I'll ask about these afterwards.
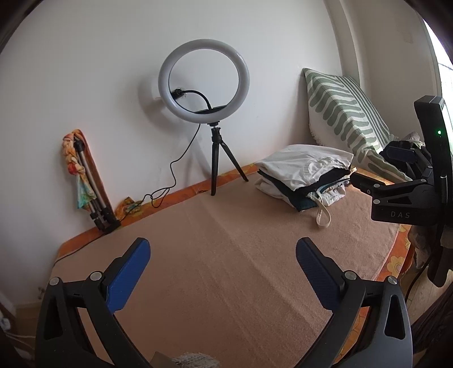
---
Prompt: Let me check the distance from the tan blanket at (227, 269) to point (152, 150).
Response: 43.1 centimeters

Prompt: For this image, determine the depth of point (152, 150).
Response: 53.1 centimeters

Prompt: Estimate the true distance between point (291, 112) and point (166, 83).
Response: 58.2 centimeters

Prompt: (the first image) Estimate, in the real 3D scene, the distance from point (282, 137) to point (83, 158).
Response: 79.6 centimeters

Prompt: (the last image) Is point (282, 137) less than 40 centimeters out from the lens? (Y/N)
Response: N

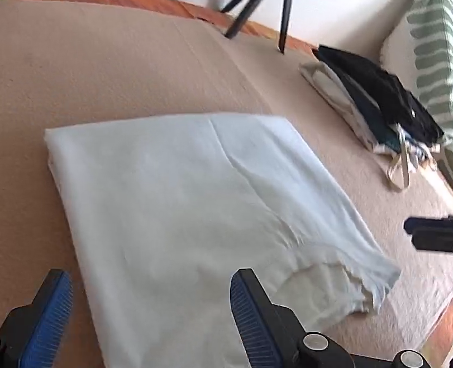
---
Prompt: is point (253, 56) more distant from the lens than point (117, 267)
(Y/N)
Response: Y

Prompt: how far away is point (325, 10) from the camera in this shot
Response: 72.3 centimeters

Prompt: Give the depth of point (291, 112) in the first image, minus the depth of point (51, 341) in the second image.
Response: 64.1 centimeters

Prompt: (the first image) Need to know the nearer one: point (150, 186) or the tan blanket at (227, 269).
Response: The tan blanket at (227, 269)

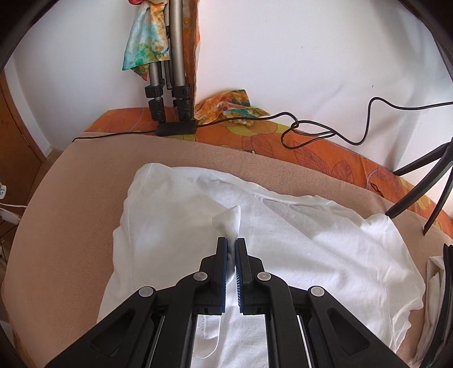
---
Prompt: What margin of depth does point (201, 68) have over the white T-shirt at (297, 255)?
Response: 8.2 centimeters

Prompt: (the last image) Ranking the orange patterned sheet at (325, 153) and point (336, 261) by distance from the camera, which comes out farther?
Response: The orange patterned sheet at (325, 153)

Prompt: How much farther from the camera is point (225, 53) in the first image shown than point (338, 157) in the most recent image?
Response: 12.8 centimeters

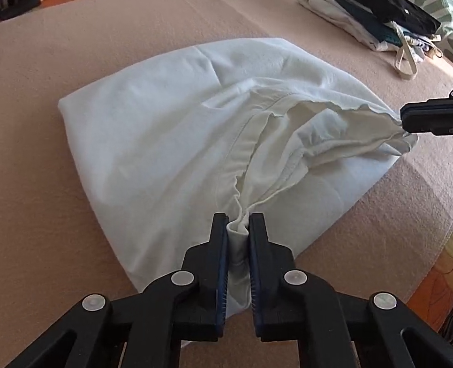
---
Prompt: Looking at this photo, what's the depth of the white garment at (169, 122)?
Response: 17.4 centimeters

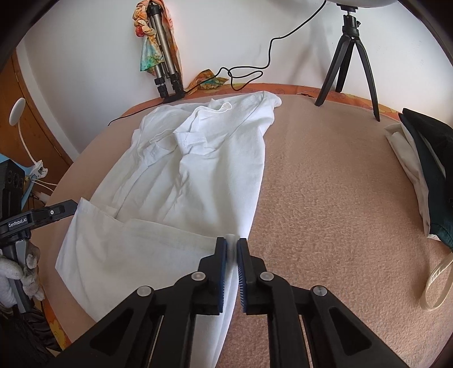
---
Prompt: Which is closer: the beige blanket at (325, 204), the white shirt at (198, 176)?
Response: The beige blanket

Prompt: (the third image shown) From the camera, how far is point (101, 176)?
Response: 21.2 centimeters

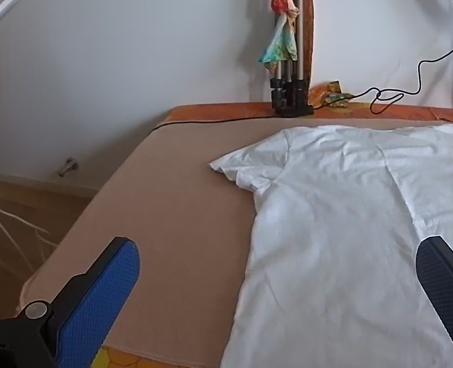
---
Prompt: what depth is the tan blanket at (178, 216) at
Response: 46.3 centimeters

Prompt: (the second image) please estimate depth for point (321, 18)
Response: 74.1 centimeters

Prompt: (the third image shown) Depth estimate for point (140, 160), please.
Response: 22.4 centimeters

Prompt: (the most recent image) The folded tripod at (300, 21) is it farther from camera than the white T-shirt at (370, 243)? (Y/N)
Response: Y

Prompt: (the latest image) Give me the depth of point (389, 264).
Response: 33.0 centimeters

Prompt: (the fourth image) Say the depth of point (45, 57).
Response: 23.9 centimeters

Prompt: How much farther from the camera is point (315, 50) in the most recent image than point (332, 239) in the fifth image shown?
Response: 52.9 centimeters

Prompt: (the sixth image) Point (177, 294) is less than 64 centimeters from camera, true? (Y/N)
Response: Y

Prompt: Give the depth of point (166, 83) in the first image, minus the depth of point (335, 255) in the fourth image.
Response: 22.0 centimeters

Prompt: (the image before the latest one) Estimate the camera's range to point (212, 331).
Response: 8.9 centimeters

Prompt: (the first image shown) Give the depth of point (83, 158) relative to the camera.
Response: 38.4 centimeters

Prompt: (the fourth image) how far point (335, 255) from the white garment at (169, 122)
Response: 13.6 centimeters

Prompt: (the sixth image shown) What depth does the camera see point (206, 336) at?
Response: 30.6 centimeters

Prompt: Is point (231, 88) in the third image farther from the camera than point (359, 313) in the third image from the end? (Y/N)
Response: Y

